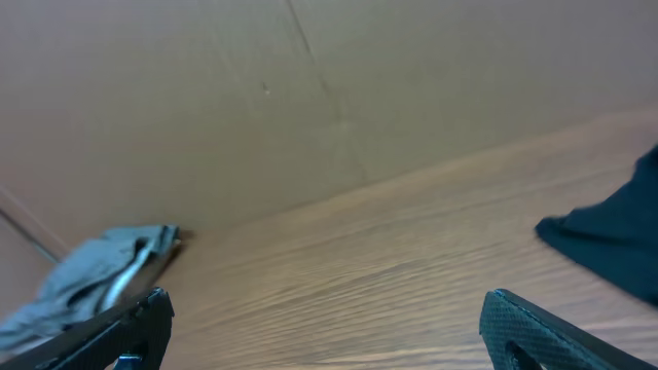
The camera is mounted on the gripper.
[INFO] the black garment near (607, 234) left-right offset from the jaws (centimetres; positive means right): 26.2
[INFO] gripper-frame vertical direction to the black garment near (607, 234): down
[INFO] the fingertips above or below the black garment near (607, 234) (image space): below
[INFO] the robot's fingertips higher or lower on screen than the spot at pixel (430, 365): higher
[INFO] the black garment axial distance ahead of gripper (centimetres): 19.1
